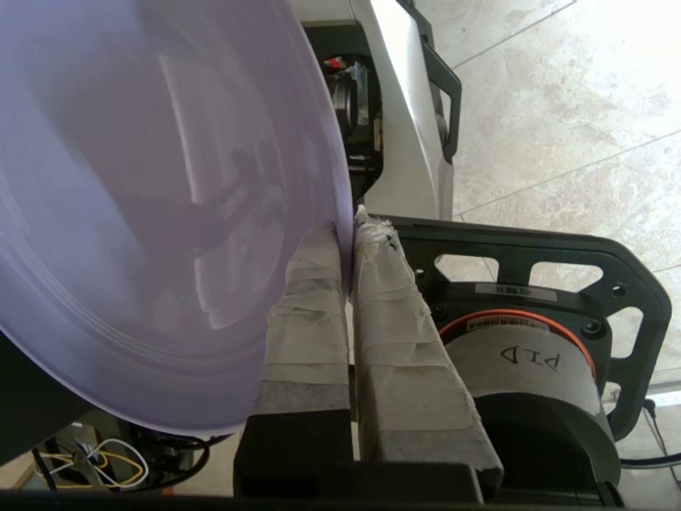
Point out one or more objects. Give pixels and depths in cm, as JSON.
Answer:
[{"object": "plate", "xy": [93, 191], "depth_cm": 20.0}]

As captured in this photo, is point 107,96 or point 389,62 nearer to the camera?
point 107,96

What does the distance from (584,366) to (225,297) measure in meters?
0.180

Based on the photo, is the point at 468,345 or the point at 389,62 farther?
the point at 389,62

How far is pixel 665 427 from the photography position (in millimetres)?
1348

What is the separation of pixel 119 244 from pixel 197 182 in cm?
5.1

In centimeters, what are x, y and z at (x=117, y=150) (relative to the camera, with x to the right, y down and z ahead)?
(-9.7, -4.6, 19.3)

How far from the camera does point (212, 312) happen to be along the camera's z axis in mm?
201

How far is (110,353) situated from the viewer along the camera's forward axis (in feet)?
0.666

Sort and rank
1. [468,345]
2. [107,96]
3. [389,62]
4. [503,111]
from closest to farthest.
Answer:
1. [107,96]
2. [468,345]
3. [389,62]
4. [503,111]

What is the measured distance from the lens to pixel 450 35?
935mm

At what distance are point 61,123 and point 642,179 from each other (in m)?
1.116

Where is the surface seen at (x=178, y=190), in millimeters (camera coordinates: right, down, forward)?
(-70, -28, 195)

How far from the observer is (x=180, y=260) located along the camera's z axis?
20.4cm

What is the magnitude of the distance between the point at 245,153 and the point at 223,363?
3.53 inches

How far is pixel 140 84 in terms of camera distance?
177 mm

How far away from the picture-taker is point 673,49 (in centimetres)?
86.0

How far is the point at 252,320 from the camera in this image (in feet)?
0.625
